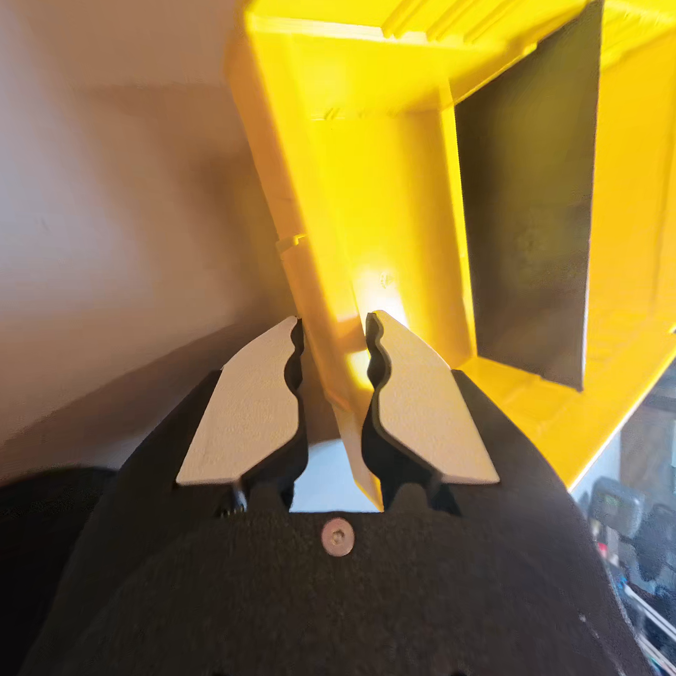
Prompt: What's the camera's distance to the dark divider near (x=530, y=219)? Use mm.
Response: 175

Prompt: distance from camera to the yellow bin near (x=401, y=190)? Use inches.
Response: 7.0

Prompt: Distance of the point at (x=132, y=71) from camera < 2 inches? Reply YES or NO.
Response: NO

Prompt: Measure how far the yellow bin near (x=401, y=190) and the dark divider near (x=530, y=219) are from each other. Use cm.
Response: 8.1

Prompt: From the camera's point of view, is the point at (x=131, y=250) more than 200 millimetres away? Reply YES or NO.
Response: NO

